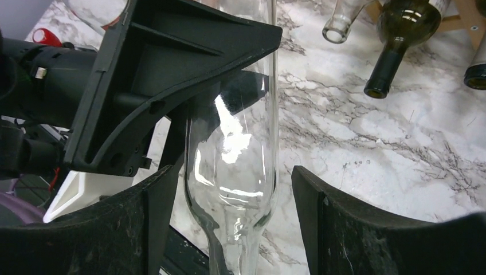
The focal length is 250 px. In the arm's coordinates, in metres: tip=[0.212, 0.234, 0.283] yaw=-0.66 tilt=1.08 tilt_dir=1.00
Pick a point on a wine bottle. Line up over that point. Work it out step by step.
Wine bottle: pixel (410, 17)
Where the gripper would land: (235, 170)
Gap right in the picture: about 0.193 m
Gap up in the picture: about 0.202 m
Picture right, in the arm's axes = (cos(yaw), sin(yaw)) = (cos(-0.66), sin(-0.66)) = (0.790, -0.613)
Picture up, in the arm's axes = (-sin(yaw), cos(yaw)) = (0.613, 0.790)
Move = gap right * picture right + gap up * picture up = 0.193 * (0.790, -0.613) + 0.202 * (0.613, 0.790) = (0.276, 0.041) m
Target = tip + move = (0.212, 0.234) + (0.276, 0.041) = (0.488, 0.275) m
Distance to move = sqrt(0.276^2 + 0.041^2) = 0.279 m
Lined up to begin with (within 0.02 m)? 0.279 >= 0.02, so no
